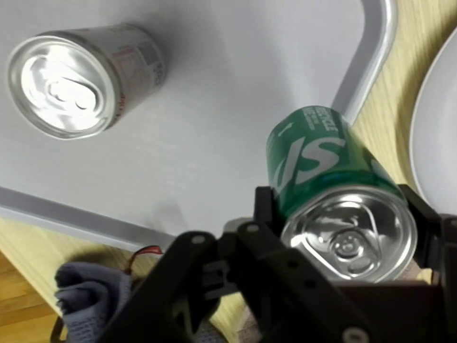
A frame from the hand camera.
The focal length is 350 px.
The real width of the silver can at column 89, row 81 is roughly 2.3 inches.
The silver can at column 89, row 81 and the lid at column 351, row 238 are 5.9 inches apart.
The silver can at column 89, row 81 has a depth from the camera of 7.1 inches.
